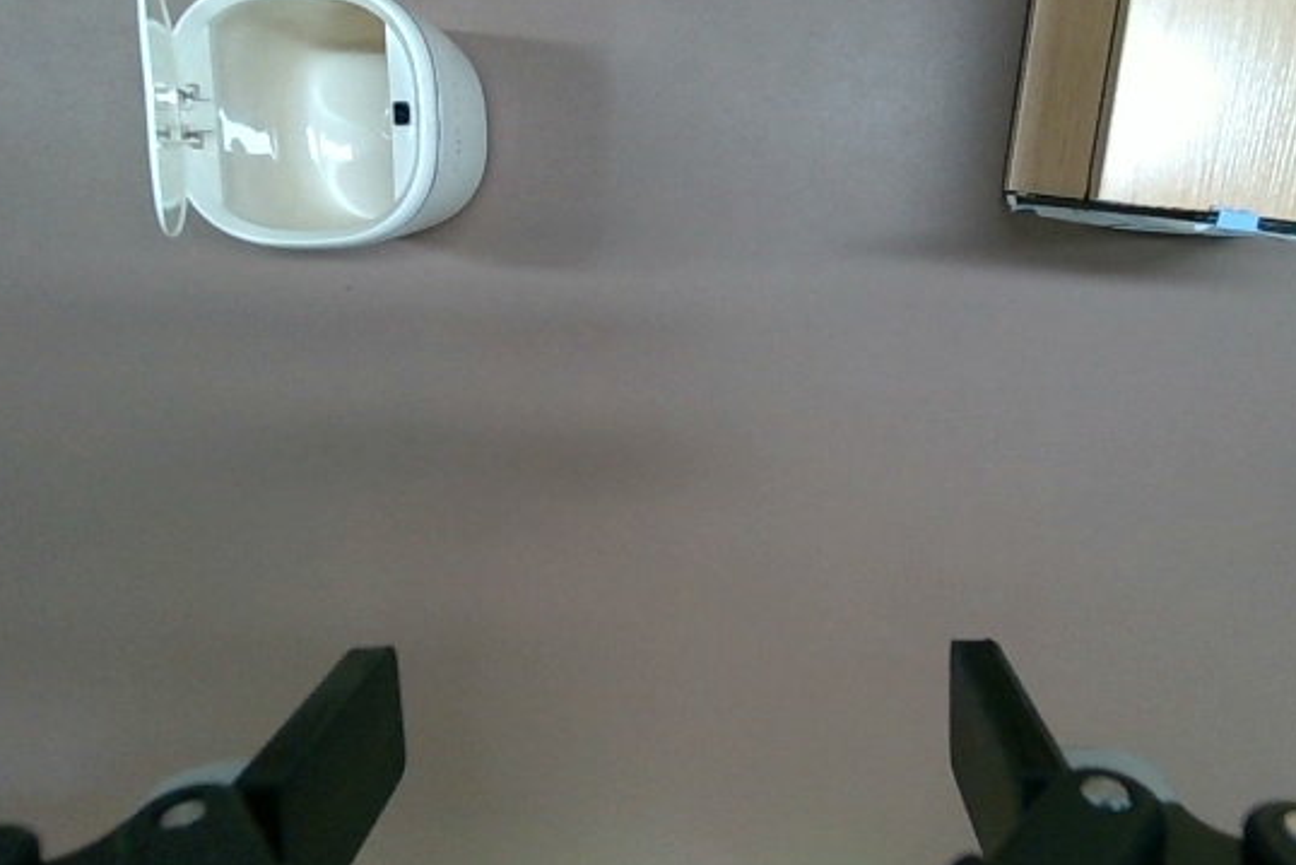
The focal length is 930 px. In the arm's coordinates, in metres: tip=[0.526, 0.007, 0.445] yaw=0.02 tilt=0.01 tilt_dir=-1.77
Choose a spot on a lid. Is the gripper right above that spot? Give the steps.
Lid: pixel (157, 37)
Spot straight below the gripper: (733, 299)
Offset right in the image ≈ -0.260 m
Offset up in the image ≈ 0.147 m
Image right, in the arm's axes = (cos(yaw), sin(yaw)) = (cos(0.02), sin(0.02)) = (1.000, 0.020)
Image up, in the arm's axes = (-sin(yaw), cos(yaw)) = (-0.020, 1.000)
Move = offset right * image right + offset up * image up = -0.260 * (1.000, 0.020) + 0.147 * (-0.020, 1.000) = (-0.263, 0.142) m
New position = tip + move = (0.526, 0.007) + (-0.263, 0.142) = (0.263, 0.149) m
Distance to move = sqrt((-0.263)^2 + 0.142^2) = 0.299 m
Lined up (within 0.02 m)? 0.299 >= 0.02, so no
